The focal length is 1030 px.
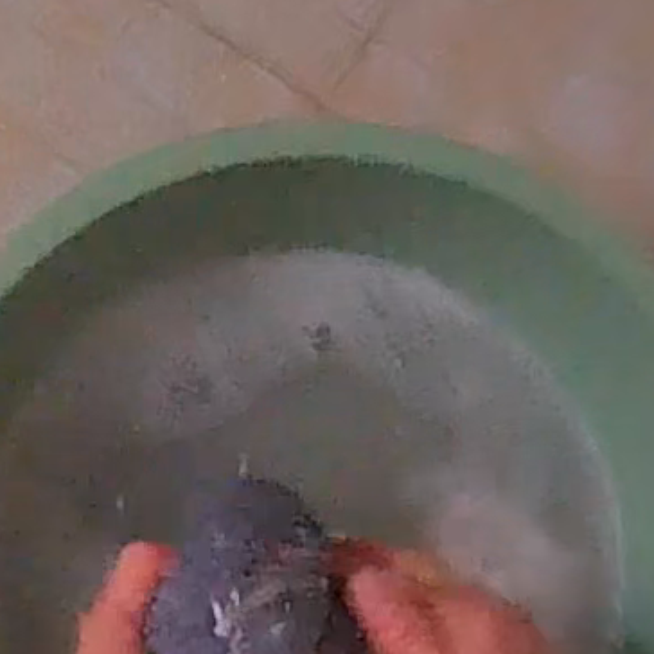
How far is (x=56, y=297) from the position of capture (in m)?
0.431

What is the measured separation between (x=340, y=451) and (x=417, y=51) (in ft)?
0.762

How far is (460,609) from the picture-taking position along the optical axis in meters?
0.357

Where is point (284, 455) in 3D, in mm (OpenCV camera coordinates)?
(-19, 58, 465)

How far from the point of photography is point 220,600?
325mm

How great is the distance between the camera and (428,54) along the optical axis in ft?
1.892

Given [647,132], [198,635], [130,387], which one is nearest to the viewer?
[198,635]

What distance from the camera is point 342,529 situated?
0.467 metres

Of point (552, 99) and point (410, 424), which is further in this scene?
point (552, 99)

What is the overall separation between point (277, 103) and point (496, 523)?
0.800 ft

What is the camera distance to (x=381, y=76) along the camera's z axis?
0.569 m

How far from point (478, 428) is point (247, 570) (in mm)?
168

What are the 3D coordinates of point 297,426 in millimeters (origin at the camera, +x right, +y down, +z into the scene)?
(-13, 45, 468)

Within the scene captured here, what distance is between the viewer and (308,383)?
470mm

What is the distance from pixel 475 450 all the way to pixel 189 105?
0.228 meters

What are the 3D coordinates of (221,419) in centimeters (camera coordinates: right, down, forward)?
(-4.7, 4.1, 45.6)

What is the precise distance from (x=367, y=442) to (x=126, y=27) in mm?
251

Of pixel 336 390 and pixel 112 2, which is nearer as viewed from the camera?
pixel 336 390

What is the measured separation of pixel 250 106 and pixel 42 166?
0.364ft

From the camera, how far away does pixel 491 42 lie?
1.908 ft

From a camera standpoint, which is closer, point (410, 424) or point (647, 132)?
point (410, 424)

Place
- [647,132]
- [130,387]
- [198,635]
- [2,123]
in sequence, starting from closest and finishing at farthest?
[198,635], [130,387], [2,123], [647,132]

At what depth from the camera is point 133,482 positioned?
0.439 metres
